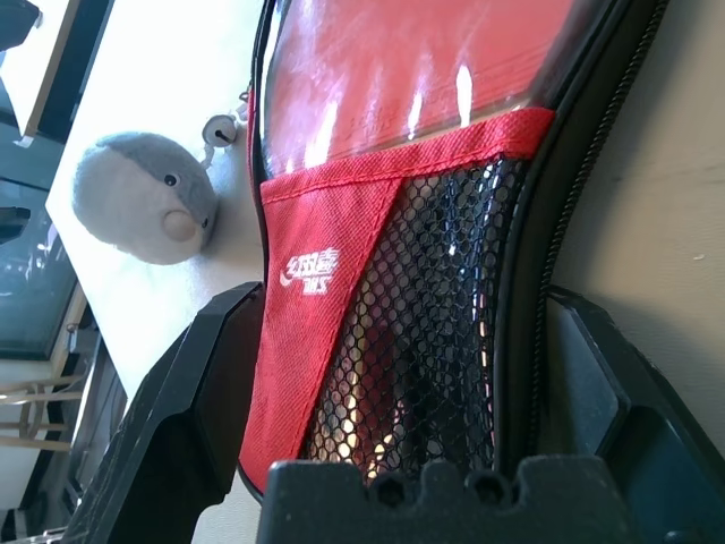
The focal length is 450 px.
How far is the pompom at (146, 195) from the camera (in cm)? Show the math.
Real span: about 6.8 cm
Opposite edges: (121, 249), (173, 140)
Apparent span = sqrt((173 - 121)^2 + (249 - 140)^2) = 121 px
Depth = focal length * real span / apparent span = 450 * 6.8 / 121 = 25.3 cm
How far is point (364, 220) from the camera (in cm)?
14.1
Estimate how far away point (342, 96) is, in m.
0.176
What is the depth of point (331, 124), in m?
0.177
